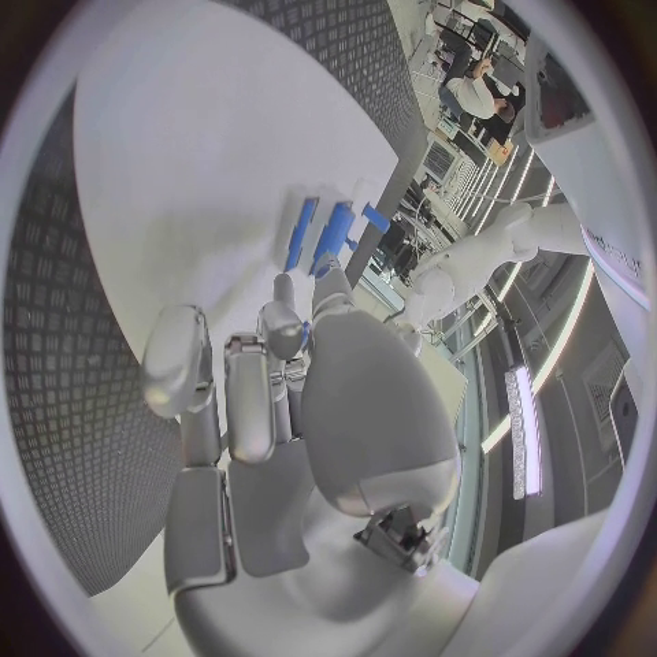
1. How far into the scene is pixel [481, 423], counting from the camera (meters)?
1.719 metres
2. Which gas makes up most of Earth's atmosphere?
Nitrogen makes up most of Earth's atmosphere.
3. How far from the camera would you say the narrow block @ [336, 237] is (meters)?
0.156 metres
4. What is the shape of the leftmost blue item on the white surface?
Long, thin and straight
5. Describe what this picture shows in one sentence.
A grey robot hand reaches towards some blue items on a white surface, with a white robot arm, ceiling lights and a person in the background.
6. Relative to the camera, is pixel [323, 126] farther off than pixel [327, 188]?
no
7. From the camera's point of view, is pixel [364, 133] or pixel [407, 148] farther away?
pixel [407, 148]
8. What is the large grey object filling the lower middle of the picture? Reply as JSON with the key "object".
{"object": "robot hand"}
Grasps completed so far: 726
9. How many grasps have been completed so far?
So far, 726 grasps have been completed.
